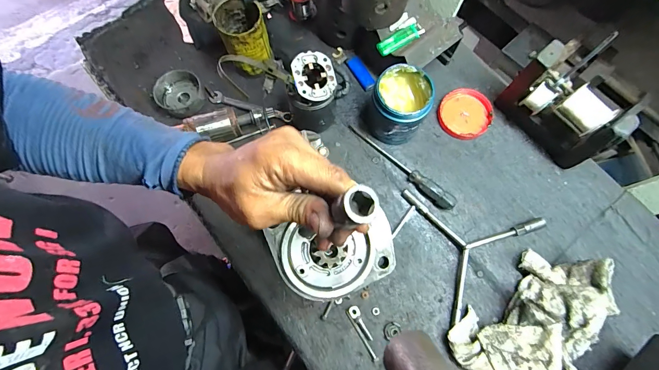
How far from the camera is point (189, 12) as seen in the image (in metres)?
0.656

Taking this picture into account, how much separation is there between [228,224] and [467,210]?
390 millimetres

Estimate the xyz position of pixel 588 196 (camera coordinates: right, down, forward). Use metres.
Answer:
(0.436, 0.020, 0.564)

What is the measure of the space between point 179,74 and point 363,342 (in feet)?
1.798

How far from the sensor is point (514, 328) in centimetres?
46.6

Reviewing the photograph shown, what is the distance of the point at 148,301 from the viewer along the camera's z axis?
0.323m

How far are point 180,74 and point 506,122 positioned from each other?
0.592 m

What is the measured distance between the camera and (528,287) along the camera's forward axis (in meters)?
0.491

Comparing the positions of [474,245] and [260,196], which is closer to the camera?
[260,196]

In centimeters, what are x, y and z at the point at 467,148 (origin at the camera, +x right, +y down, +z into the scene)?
(24.1, -6.3, 58.5)

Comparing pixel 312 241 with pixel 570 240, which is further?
pixel 570 240

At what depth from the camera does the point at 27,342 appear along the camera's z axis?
0.605 feet

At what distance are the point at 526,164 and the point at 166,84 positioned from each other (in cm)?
64.6

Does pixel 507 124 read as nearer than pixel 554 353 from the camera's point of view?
No

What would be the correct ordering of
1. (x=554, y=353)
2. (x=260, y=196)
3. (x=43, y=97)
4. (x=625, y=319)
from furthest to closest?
(x=625, y=319) > (x=554, y=353) > (x=43, y=97) > (x=260, y=196)

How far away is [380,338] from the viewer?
48.7 centimetres

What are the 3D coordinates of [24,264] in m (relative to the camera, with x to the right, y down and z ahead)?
(-0.190, 0.049, 0.208)

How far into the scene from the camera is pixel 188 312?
0.392 meters

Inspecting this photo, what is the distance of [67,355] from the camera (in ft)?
0.733

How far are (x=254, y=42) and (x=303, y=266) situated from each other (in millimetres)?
391

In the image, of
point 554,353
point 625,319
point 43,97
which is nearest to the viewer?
point 43,97

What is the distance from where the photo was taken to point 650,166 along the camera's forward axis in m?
0.870

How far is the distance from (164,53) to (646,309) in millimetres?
935
